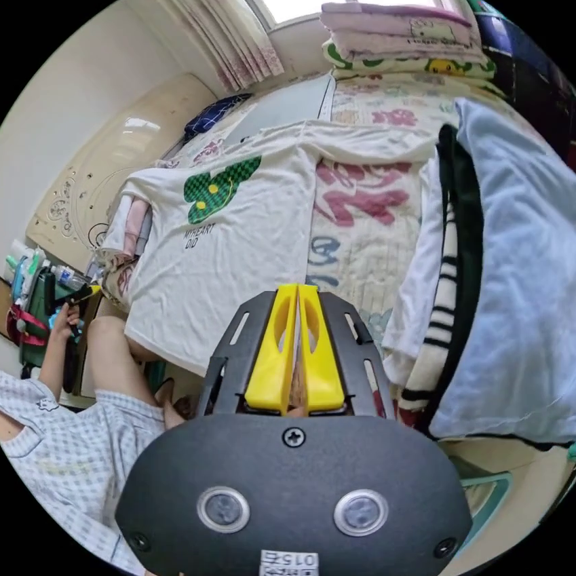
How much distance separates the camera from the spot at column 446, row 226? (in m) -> 0.300 m
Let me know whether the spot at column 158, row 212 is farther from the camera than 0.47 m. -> Yes
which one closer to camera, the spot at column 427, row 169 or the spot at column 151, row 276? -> The spot at column 427, row 169
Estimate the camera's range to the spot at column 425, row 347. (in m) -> 0.248 m
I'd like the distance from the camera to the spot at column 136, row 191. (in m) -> 0.883 m
